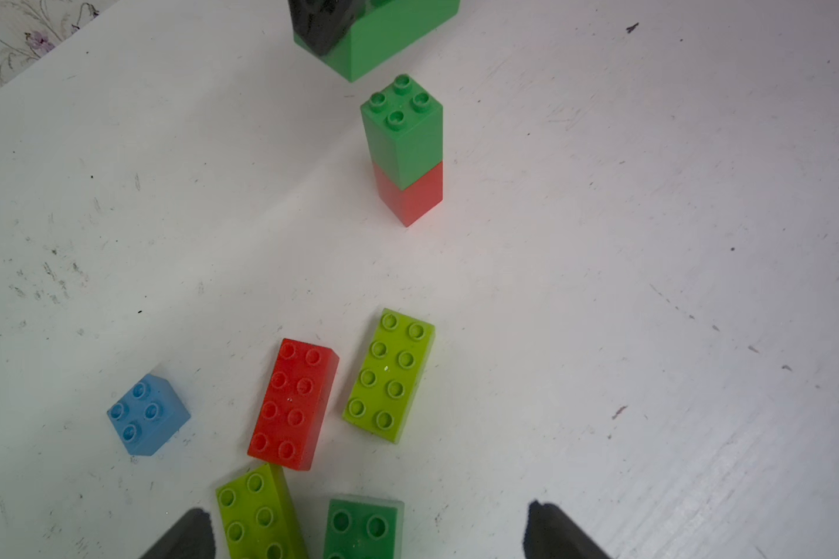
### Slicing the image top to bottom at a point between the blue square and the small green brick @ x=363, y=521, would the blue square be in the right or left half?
left

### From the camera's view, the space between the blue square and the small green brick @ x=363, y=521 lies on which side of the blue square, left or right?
right

